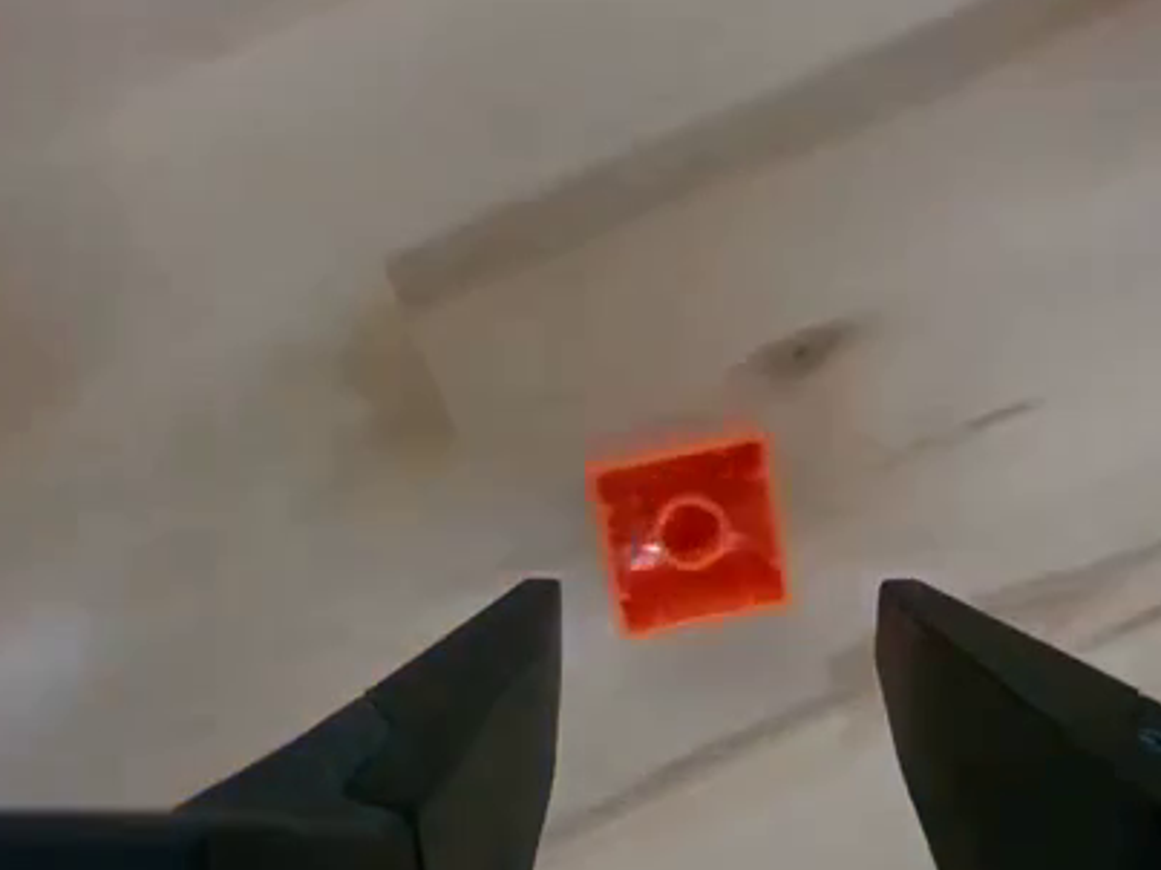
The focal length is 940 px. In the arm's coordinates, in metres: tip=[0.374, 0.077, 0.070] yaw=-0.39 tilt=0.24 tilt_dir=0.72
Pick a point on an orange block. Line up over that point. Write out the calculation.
Orange block: at (684, 505)
Going straight down, the gripper lands at: (664, 518)
Gap right in the picture ~ 0.003 m
Gap up in the picture ~ 0.002 m
Picture right, in the arm's axes = (cos(yaw), sin(yaw)) = (cos(-0.39), sin(-0.39)) = (0.925, -0.380)
Picture up, in the arm's axes = (-sin(yaw), cos(yaw)) = (0.380, 0.925)
Move = gap right * picture right + gap up * picture up = 0.003 * (0.925, -0.380) + 0.002 * (0.380, 0.925) = (0.004, 0.001) m
Target = tip + move = (0.374, 0.077) + (0.004, 0.001) = (0.378, 0.078) m
Length of the move = sqrt(0.004**2 + 0.001**2) = 0.004 m
Lined up already (within 0.02 m)? 0.004 < 0.02, so yes
